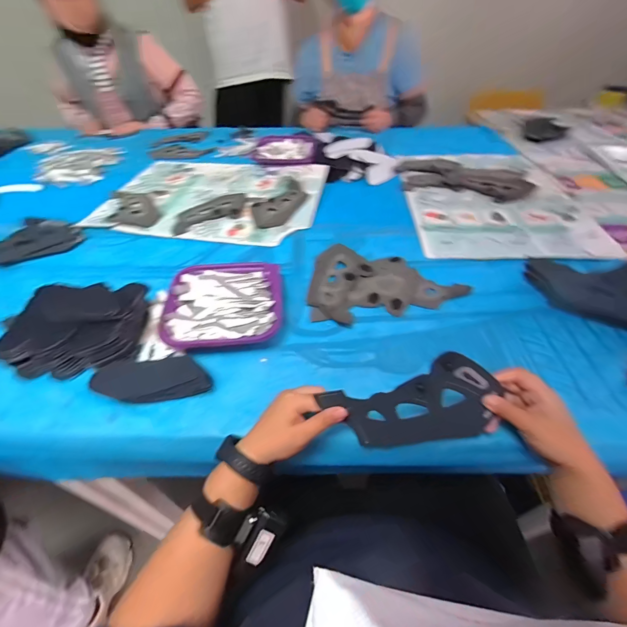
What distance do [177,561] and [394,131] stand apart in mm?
1538

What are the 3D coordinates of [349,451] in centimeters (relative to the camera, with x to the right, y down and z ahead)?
(4.6, 17.5, 41.5)

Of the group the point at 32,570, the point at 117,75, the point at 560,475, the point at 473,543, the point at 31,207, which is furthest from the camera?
the point at 117,75

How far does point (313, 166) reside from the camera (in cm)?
95.5

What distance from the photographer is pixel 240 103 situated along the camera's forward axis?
1831 millimetres

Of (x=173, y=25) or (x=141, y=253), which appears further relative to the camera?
(x=173, y=25)

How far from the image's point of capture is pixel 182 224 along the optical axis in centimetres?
77.9

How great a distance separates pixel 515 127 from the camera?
1373mm

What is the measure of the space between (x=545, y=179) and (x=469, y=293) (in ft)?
2.256

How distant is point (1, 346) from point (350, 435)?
19.12 inches

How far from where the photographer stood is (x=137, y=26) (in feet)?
5.368

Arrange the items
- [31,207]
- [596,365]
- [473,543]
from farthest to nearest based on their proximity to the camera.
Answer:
[31,207] → [596,365] → [473,543]

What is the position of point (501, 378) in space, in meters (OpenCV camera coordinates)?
(0.229, 0.079, 0.399)

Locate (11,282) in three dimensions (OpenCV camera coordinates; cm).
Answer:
(-59.2, -6.1, 64.3)

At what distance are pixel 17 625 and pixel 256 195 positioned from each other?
1.017m

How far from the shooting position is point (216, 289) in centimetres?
56.3

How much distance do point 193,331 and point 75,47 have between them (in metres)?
1.462

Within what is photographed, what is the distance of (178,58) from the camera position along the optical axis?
1.715m

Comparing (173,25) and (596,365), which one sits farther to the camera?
(173,25)

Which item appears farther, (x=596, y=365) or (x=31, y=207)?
(x=31, y=207)

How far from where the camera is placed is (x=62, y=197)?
90.6 centimetres

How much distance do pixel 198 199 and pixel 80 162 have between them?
521mm

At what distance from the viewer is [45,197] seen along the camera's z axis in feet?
2.944
